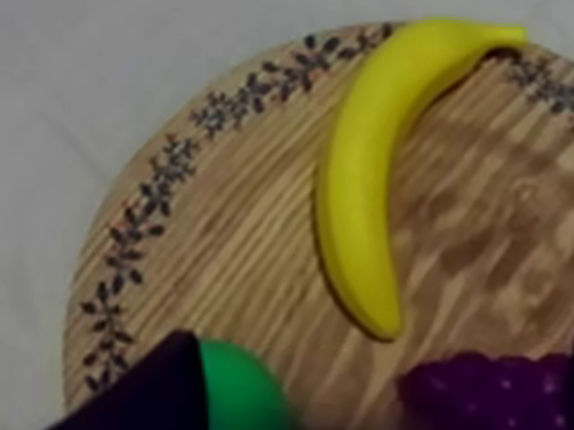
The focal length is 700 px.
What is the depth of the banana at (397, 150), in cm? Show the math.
Real size ≈ 14.5 cm
Endpoints: (334, 298), (454, 20)
Apparent size = √((454 - 334)² + (298 - 20)²) = 303 px
Distance from the camera = focal length × real size / apparent size = 700 × 14.5 / 303 = 33.5 cm
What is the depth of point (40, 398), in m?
0.310
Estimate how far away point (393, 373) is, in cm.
31.7
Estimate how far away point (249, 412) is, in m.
0.259
